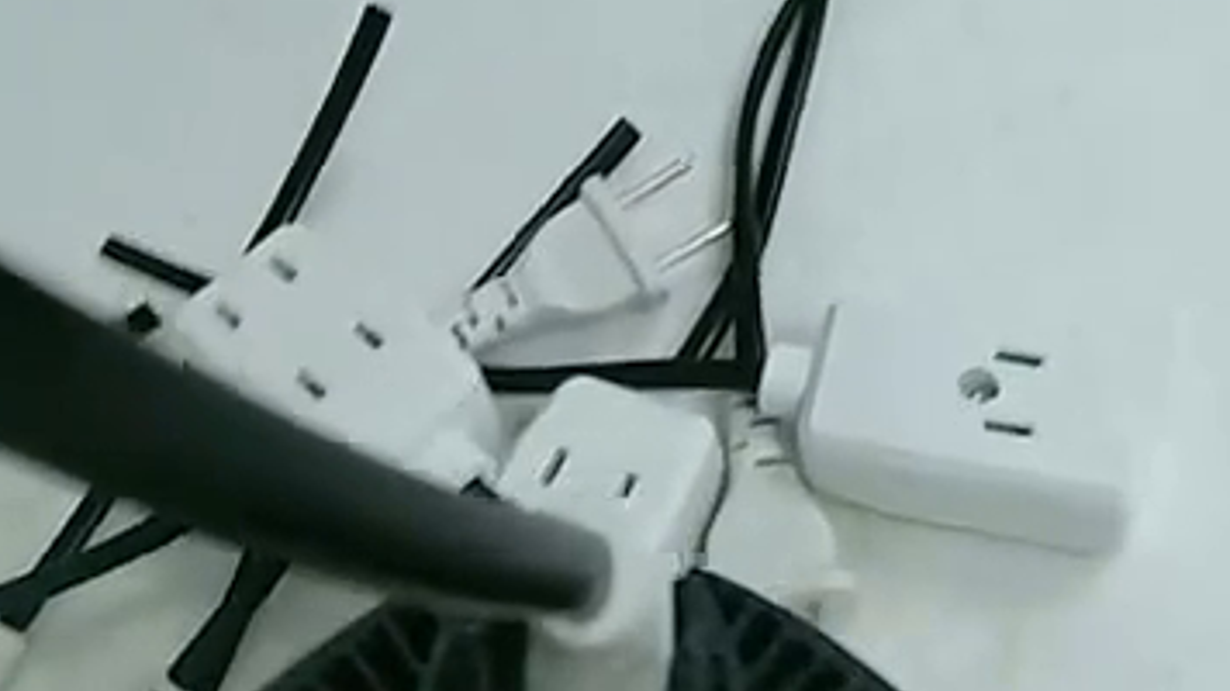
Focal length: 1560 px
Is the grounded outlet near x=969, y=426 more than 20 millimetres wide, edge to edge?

yes

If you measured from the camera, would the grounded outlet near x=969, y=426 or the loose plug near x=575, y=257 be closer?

grounded outlet

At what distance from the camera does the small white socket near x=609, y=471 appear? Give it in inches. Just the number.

9.4

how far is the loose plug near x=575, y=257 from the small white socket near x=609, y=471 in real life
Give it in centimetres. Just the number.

4.9

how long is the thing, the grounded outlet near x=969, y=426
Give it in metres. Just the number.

0.057

